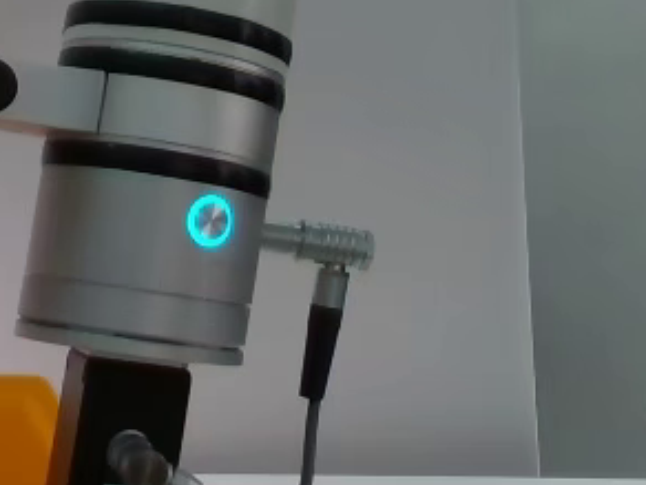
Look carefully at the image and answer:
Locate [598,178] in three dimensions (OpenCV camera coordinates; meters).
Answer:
(0.490, -0.115, 2.396)

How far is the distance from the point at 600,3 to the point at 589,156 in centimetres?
27.0

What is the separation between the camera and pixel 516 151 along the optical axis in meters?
0.75

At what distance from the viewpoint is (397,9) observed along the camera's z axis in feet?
2.47

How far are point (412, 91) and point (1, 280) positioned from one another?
0.882 feet

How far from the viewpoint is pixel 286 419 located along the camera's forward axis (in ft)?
2.58

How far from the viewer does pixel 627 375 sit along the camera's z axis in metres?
2.42

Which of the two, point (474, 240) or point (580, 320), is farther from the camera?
point (580, 320)

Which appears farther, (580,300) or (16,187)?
(580,300)

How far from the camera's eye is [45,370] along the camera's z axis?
2.643 ft

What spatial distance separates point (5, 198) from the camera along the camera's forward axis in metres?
0.80

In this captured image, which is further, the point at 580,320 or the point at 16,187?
the point at 580,320

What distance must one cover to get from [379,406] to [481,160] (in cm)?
15.3

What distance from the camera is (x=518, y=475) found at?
771 mm

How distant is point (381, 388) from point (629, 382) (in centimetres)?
173.5

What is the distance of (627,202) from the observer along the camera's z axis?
2393mm

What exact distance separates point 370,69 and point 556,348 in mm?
1749

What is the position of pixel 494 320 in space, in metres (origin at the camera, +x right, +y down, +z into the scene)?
(0.097, 0.044, 0.764)

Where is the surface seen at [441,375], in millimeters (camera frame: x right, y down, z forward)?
(67, 76, 771)

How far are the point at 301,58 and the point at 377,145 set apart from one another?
65 mm

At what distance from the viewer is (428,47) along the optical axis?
2.469 ft
